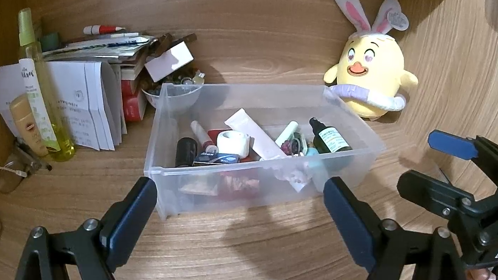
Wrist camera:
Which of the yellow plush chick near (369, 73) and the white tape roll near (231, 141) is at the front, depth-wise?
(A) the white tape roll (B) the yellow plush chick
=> (A)
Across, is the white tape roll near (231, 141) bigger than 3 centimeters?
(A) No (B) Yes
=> (B)
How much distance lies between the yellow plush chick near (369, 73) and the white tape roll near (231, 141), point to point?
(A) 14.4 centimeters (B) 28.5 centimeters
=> (B)
